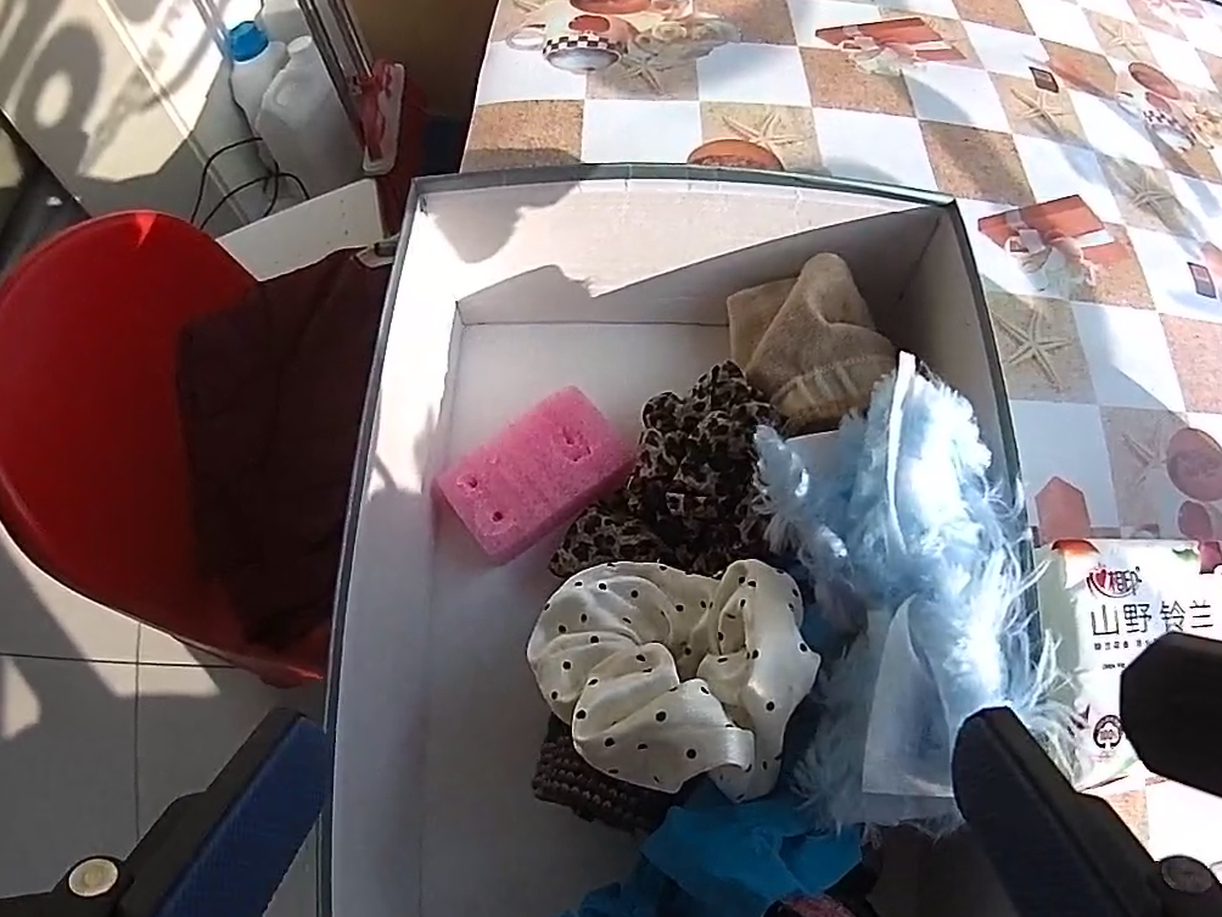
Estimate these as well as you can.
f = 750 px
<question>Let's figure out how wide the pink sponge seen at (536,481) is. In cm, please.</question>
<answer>4.8 cm</answer>
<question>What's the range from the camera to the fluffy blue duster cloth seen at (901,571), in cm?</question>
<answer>19.7 cm</answer>
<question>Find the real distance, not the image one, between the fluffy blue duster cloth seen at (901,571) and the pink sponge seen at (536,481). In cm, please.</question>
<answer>14.9 cm</answer>
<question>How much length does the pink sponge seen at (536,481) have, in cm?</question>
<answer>7.2 cm</answer>
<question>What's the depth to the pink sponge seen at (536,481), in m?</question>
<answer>0.291 m</answer>
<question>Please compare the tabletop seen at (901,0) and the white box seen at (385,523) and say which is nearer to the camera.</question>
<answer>The white box</answer>
